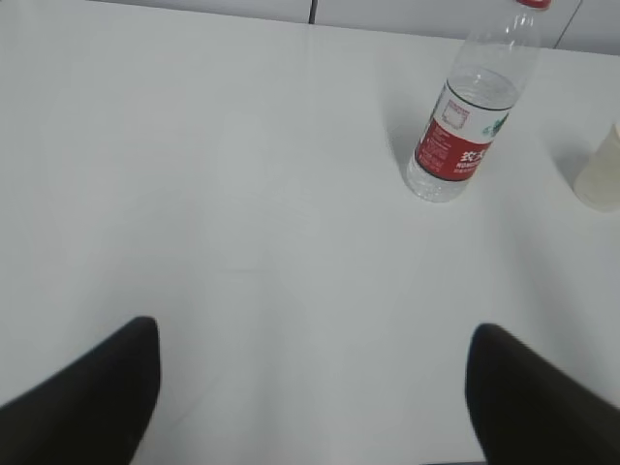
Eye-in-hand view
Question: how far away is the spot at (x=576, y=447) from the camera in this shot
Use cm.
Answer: 8 centimeters

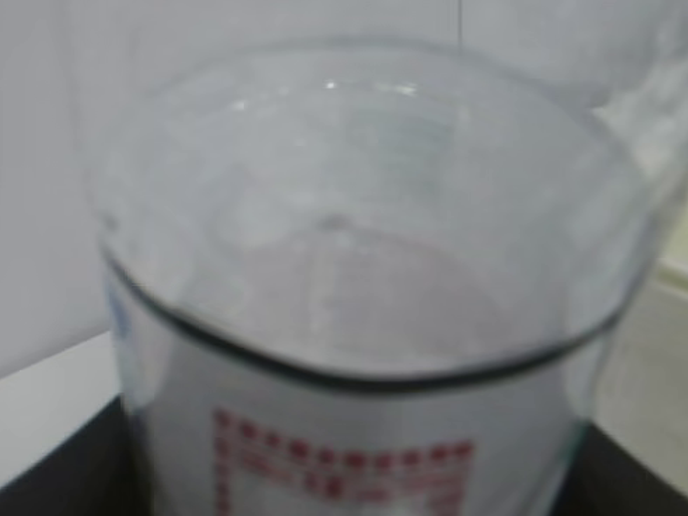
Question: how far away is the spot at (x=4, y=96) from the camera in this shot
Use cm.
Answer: 32 centimeters

